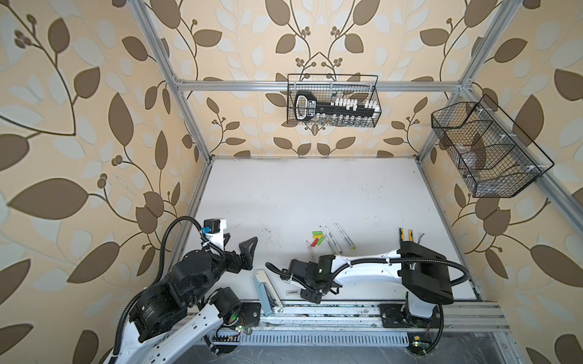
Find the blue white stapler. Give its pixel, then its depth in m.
(271, 304), 0.753 m
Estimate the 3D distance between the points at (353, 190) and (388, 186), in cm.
18.0
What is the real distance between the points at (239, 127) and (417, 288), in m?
0.998
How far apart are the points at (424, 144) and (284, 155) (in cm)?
75.6
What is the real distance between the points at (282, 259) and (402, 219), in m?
0.550
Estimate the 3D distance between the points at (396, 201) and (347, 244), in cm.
33.6
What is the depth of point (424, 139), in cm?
117.3
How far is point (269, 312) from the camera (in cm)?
73.5
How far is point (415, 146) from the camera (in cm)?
120.9
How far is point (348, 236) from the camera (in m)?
0.935
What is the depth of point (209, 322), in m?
0.616
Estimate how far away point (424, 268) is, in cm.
47.7
